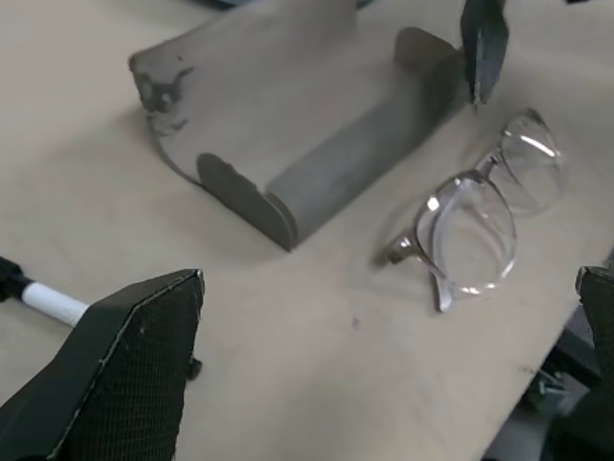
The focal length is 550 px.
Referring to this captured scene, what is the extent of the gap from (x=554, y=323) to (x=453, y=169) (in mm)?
91

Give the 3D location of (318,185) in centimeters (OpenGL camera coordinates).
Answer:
(0.5, 1.8, -22.2)

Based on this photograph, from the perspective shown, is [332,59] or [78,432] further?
[332,59]

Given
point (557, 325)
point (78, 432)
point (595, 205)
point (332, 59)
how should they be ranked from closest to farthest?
point (78, 432) → point (557, 325) → point (595, 205) → point (332, 59)

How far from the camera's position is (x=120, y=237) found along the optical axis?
0.771 ft

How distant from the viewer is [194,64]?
25.7cm

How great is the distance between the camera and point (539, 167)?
272 millimetres

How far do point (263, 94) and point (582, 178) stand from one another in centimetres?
17.2

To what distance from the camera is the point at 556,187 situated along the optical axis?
263mm

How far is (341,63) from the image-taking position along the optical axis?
33.1cm

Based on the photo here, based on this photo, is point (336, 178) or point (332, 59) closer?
point (336, 178)

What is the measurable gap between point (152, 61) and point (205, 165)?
0.163 feet

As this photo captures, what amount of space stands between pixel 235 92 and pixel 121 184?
0.245ft

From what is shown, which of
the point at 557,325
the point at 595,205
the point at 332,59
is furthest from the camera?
the point at 332,59

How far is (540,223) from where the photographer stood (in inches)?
9.69

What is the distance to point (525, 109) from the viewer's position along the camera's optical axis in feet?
1.01

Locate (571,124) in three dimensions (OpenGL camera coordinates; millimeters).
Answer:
(148, 59, -298)

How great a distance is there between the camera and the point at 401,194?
0.25 meters

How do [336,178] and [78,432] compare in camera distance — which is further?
[336,178]

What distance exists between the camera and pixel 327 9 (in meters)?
0.31

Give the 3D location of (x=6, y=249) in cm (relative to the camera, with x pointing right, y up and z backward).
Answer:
(-12.1, -0.8, -22.8)

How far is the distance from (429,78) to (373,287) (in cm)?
11.3

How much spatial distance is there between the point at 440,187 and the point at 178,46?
0.13 meters
